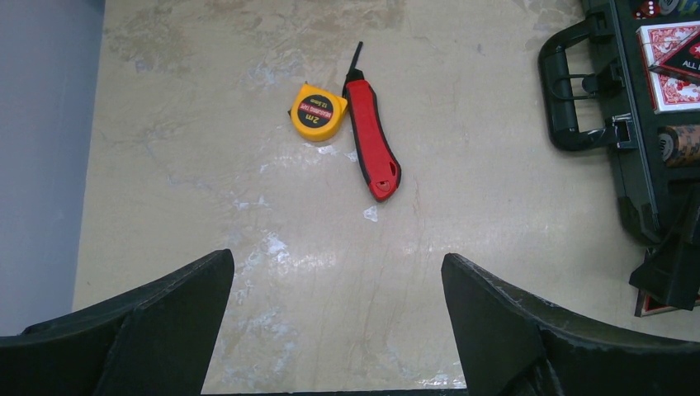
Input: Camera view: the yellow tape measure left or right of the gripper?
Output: left
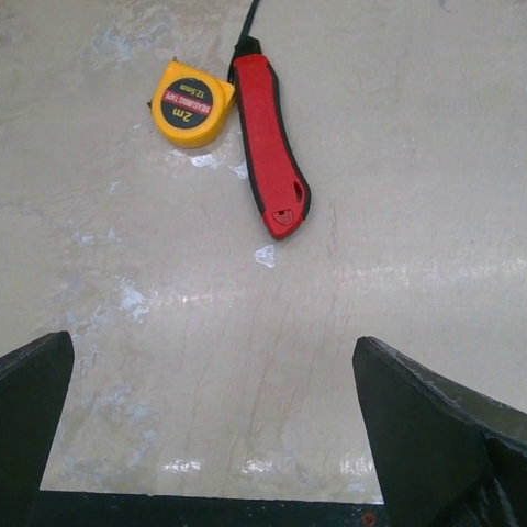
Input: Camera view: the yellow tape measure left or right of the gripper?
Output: left
